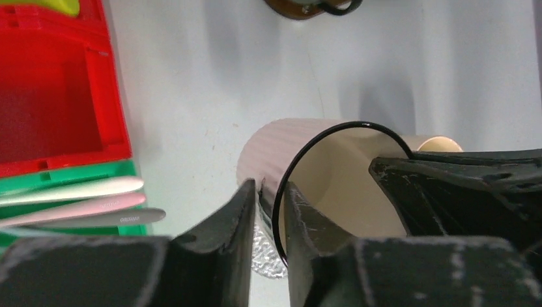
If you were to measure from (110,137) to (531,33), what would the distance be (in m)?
0.673

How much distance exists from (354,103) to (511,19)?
13.56 inches

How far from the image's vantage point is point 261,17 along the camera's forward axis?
0.351 meters

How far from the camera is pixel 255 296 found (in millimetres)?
344

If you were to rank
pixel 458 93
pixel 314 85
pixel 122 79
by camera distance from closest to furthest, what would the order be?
pixel 122 79 < pixel 314 85 < pixel 458 93

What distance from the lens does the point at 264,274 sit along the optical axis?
1.140 ft

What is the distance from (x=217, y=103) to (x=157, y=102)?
0.067 m

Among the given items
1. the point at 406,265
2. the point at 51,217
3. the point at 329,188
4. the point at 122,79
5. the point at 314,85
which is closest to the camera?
the point at 406,265

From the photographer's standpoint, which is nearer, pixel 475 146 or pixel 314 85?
pixel 314 85

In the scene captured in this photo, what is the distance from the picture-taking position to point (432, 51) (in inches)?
16.68

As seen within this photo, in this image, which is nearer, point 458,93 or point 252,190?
point 252,190

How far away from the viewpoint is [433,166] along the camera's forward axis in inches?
5.04

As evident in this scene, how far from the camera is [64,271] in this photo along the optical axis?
0.106ft

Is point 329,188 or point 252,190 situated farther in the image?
point 329,188

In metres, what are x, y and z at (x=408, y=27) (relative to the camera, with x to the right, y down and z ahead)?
(0.204, -0.187, 0.412)

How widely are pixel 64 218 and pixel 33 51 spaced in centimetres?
15.4

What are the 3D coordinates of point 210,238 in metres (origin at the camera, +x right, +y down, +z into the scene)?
(-0.016, 0.023, 0.076)

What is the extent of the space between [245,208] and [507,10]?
606 mm

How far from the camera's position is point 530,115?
0.482 m

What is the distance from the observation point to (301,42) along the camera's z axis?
36.5 centimetres

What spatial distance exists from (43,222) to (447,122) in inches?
20.68

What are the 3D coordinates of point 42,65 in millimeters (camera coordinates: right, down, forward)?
(-231, -89, 282)

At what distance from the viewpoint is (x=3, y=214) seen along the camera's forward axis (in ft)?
0.855
